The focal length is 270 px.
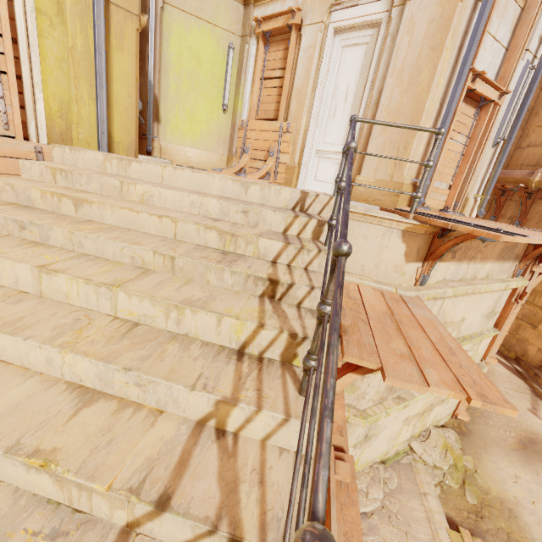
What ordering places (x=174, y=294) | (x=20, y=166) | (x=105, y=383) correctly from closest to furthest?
(x=105, y=383)
(x=174, y=294)
(x=20, y=166)

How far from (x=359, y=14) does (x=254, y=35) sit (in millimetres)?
3142

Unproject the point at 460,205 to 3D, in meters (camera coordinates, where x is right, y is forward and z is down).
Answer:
(4.95, 7.09, -1.72)

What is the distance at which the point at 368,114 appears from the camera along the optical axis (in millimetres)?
6043

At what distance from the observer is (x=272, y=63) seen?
7668mm

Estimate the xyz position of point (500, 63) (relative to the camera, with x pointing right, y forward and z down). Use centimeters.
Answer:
(528, 622, -477)

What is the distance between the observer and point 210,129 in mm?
8406

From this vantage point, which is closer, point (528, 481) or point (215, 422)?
point (215, 422)

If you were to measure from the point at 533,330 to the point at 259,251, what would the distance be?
11478mm

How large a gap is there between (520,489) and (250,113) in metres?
11.4

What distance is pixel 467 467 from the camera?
6.05 metres

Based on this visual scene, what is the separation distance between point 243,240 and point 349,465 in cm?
204

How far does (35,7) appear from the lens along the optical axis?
145 inches

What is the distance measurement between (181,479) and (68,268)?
1845 millimetres

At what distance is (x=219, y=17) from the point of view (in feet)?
24.5

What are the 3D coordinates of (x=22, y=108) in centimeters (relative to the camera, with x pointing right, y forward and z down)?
(-369, 402, -241)

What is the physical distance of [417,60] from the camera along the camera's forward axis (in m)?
5.23

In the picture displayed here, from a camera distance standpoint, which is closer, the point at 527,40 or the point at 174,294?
the point at 174,294

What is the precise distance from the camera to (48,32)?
150 inches

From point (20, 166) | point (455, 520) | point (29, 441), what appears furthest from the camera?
point (455, 520)

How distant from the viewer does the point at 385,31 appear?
18.6 ft

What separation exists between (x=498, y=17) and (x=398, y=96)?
2.76 metres

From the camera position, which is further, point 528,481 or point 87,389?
point 528,481
